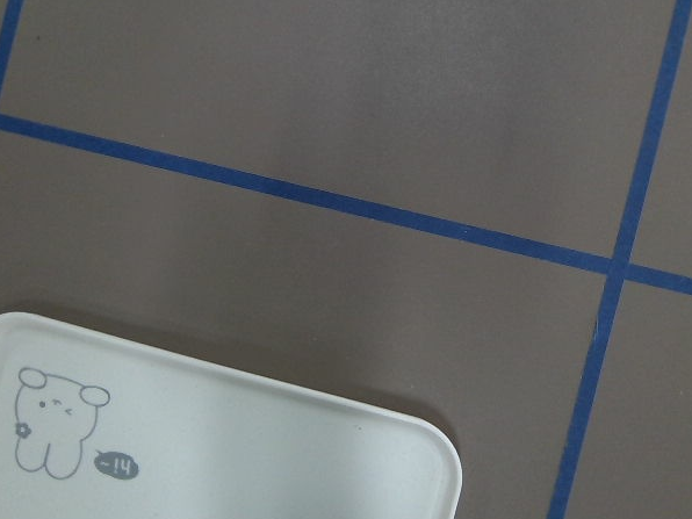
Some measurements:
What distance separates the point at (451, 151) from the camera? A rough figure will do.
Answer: 32 centimetres.
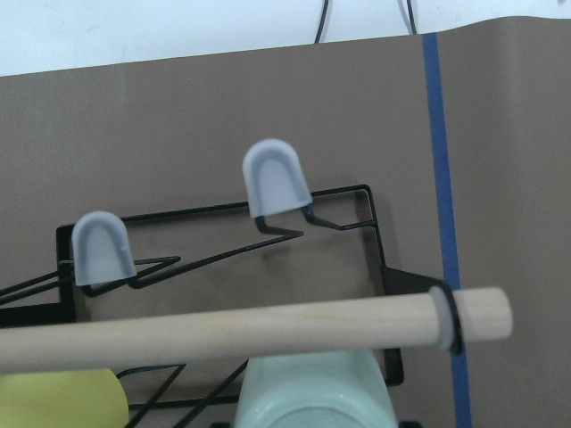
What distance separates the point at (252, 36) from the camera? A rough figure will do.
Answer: 39 centimetres.
